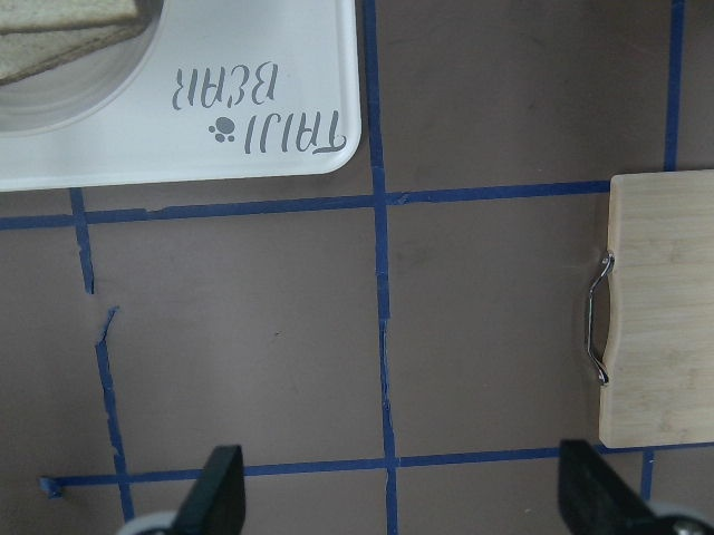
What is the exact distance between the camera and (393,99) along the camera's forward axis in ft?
1.34

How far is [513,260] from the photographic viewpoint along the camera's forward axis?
1.435 feet

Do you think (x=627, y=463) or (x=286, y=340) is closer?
(x=286, y=340)

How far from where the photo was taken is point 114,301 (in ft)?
1.43

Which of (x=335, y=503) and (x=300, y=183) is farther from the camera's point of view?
(x=335, y=503)

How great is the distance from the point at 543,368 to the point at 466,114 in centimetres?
22.9

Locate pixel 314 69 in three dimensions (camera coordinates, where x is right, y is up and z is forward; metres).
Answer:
(-0.035, 0.154, 0.403)

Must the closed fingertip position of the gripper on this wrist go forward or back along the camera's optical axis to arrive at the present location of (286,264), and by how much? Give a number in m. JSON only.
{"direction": "forward", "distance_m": 0.275}

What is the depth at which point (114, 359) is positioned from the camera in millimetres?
446

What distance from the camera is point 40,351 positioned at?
44.3 centimetres

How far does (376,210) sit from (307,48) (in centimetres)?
13.6

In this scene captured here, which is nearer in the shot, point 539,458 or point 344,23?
point 344,23

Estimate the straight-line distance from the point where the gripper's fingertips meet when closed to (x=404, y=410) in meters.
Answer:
0.31

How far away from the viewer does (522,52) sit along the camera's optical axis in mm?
404

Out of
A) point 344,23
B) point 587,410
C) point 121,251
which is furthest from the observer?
point 587,410

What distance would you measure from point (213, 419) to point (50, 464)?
15.6 centimetres

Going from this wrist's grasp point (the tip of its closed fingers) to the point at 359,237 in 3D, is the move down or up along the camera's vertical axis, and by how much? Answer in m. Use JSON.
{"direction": "up", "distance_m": 0.082}

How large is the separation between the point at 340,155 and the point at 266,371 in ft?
0.65

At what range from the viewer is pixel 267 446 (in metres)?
0.47

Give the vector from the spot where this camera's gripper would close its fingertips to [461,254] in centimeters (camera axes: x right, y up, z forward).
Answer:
(7.4, 6.8, 27.6)

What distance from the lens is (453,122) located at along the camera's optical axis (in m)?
0.41

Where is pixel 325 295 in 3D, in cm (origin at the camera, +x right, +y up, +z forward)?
(-2.9, -2.4, 44.1)

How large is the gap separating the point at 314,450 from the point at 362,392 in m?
0.07

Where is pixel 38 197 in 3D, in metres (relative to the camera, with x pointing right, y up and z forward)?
(-0.259, 0.056, 0.418)

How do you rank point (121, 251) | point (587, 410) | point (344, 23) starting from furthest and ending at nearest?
1. point (587, 410)
2. point (121, 251)
3. point (344, 23)

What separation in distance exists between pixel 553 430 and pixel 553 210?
7.91 inches

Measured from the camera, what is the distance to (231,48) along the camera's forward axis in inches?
15.68
